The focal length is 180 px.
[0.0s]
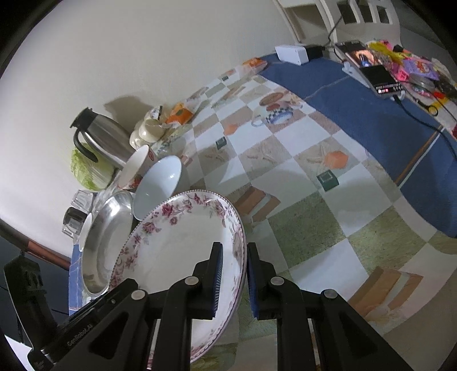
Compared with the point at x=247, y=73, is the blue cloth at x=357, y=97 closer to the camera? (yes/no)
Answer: Yes
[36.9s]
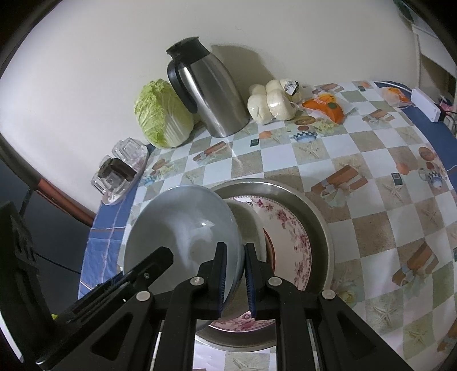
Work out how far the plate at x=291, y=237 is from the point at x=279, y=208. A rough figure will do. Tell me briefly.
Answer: About 41 mm, straight-line.
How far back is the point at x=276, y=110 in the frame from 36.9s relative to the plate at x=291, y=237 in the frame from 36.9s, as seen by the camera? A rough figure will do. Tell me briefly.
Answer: 138 mm behind.
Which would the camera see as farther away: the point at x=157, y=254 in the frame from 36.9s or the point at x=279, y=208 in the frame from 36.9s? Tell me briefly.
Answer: The point at x=279, y=208 in the frame from 36.9s is deeper.
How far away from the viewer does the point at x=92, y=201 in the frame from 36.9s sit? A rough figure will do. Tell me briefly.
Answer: It's 1033 mm away.
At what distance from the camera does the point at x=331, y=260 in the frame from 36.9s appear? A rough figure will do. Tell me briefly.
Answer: I'd say 159 mm.
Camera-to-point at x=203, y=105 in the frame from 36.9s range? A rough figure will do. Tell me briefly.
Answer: About 368 mm from the camera.
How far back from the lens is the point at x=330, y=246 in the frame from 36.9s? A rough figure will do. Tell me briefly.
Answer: Approximately 168 mm.
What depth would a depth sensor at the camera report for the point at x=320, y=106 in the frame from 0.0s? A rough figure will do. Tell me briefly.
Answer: Somewhere near 227 mm.
